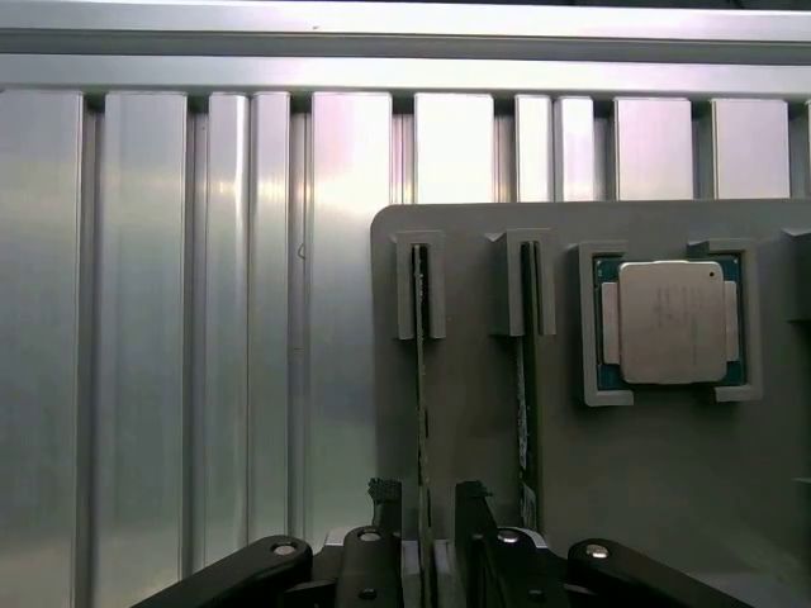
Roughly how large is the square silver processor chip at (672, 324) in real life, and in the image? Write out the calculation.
Actual span ≈ 4.2 cm
Endpoints: (671, 261), (673, 382)
Apparent span = √((673 − 671)² + (382 − 261)²) = 121 px
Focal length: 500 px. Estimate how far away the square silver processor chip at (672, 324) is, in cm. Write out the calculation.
Distance from the camera = focal length × actual span / apparent span = 500 × 4.2 / 121 = 17.4 cm
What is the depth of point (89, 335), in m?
0.19
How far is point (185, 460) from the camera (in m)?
0.19
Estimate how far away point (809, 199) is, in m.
0.19
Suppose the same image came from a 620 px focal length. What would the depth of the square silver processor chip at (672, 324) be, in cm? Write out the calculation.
Distance from the camera = focal length × actual span / apparent span = 620 × 4.2 / 121 = 21.5 cm
